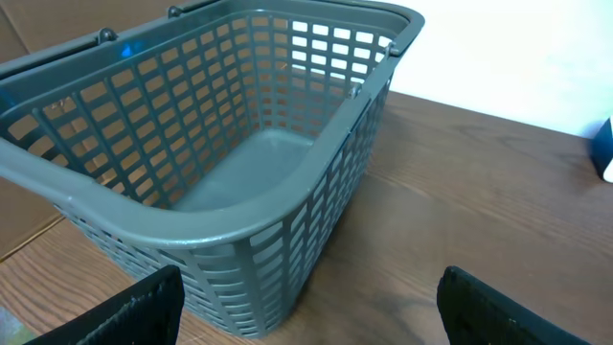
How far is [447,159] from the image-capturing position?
23.67 inches

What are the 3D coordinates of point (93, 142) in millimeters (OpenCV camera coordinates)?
(-237, -33, 340)

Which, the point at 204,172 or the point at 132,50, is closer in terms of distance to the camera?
the point at 132,50

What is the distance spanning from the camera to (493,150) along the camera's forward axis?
62.1cm

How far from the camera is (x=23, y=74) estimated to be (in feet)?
0.874

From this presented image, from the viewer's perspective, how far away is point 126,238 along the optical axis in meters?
0.141

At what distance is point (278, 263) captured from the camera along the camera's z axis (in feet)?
0.794

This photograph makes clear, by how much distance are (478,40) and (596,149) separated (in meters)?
0.311

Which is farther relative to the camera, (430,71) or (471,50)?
(430,71)

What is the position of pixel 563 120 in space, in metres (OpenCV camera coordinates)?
(0.544, -0.112, 0.657)

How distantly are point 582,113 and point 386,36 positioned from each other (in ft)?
1.672

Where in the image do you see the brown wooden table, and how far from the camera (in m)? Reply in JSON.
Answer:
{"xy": [479, 192], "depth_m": 0.538}

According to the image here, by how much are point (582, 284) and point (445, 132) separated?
35.6 cm

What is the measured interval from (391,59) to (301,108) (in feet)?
0.980

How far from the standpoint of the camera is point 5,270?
0.430 m

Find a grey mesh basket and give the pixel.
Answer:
[239, 164]

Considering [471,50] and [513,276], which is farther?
[471,50]

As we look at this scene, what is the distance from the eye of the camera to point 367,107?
9.17 inches

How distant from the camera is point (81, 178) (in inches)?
6.53
